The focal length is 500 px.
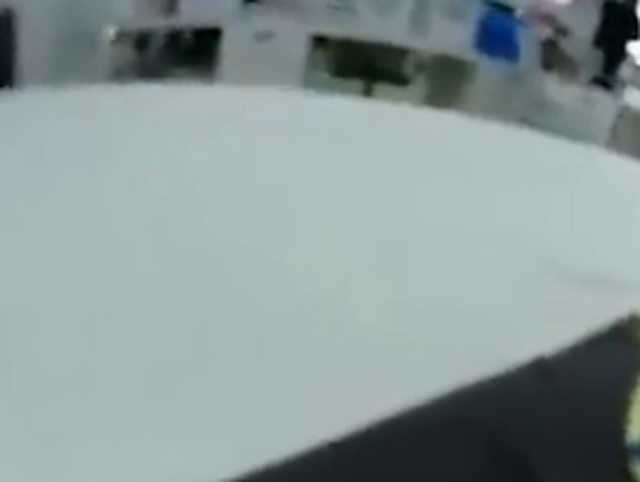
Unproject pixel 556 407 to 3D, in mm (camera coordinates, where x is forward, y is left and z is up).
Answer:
(325, -173, -119)

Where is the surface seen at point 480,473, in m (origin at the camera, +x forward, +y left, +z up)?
(0.270, -0.096, -0.140)

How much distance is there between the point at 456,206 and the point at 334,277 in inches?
9.28

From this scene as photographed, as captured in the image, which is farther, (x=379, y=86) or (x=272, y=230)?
(x=379, y=86)

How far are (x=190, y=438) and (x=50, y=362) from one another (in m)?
0.128

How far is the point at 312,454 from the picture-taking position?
27.5cm

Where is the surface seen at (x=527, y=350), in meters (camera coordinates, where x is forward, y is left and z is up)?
(0.379, -0.170, -0.087)

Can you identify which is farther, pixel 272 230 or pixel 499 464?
pixel 272 230

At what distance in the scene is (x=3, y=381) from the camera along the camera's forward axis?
0.974ft

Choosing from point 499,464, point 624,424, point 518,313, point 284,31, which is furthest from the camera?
point 284,31

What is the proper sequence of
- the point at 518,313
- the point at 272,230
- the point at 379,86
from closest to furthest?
1. the point at 518,313
2. the point at 272,230
3. the point at 379,86

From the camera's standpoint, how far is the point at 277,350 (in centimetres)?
35.1

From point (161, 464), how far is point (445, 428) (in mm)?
180

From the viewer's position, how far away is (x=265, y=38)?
2.153m

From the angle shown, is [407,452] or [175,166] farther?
[175,166]

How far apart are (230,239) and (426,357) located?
0.219 metres

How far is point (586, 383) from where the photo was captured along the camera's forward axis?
34.9cm

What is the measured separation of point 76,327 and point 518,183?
2.054 ft

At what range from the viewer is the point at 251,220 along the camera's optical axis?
51.0 cm

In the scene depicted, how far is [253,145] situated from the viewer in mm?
697

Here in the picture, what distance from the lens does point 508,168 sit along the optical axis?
2.516 ft

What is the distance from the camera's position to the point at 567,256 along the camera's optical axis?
1.759ft

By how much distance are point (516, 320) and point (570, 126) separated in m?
2.248
